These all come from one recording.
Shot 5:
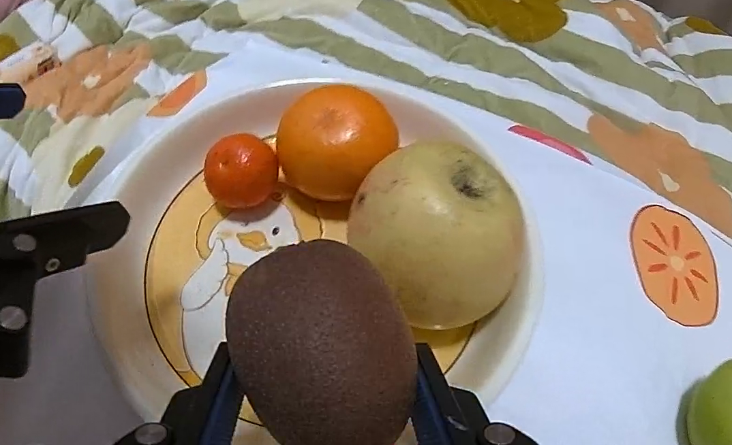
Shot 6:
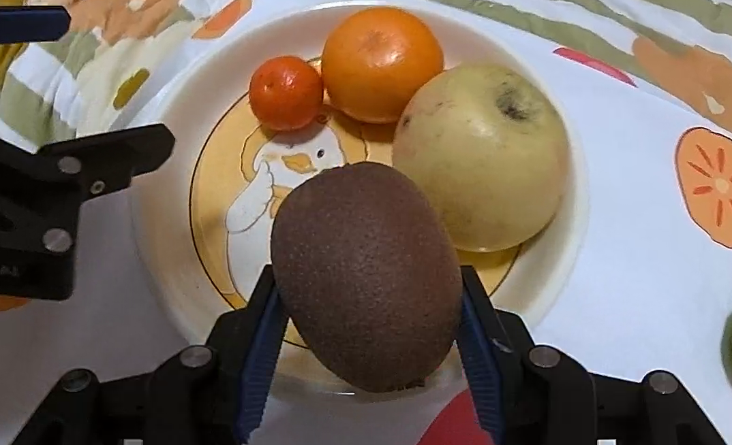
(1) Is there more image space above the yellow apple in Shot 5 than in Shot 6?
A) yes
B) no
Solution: A) yes
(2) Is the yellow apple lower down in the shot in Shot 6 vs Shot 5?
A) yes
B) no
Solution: B) no
